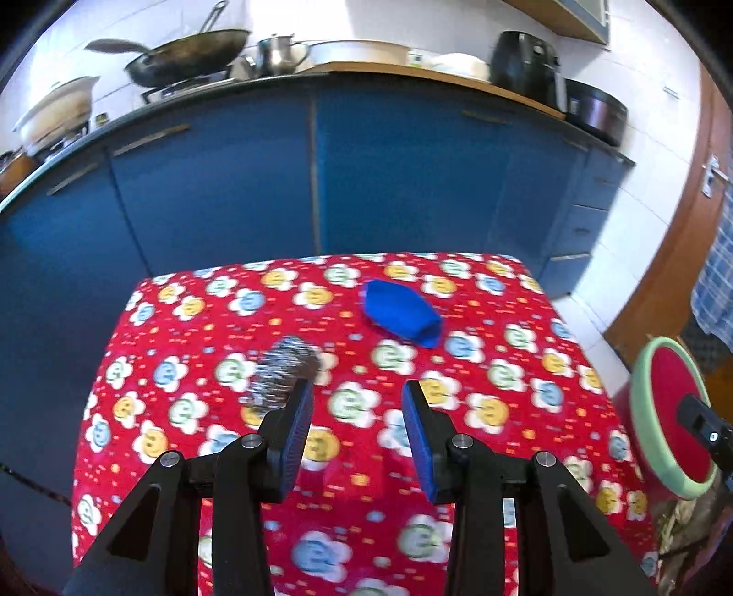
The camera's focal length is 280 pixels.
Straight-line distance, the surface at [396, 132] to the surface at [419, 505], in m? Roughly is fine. About 0.55 meters
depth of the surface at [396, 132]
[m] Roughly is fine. About 0.45 meters
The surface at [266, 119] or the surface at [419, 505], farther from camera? The surface at [266, 119]
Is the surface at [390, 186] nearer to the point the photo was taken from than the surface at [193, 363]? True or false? False
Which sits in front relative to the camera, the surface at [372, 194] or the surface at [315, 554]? The surface at [315, 554]
